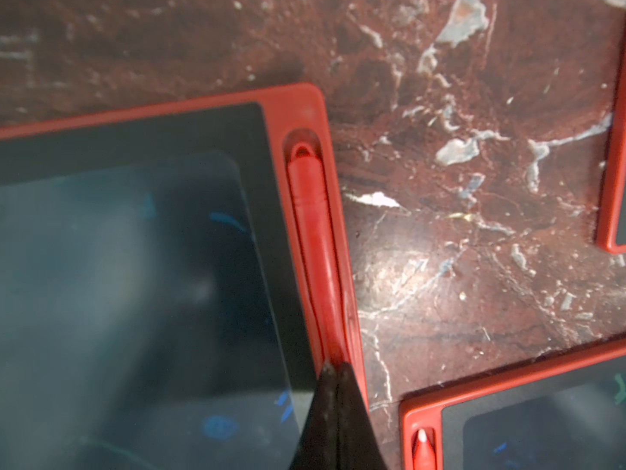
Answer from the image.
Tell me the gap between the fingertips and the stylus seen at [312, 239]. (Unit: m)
0.045 m
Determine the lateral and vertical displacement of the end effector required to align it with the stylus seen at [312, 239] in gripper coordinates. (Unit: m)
left: 0.007 m, then up: 0.044 m
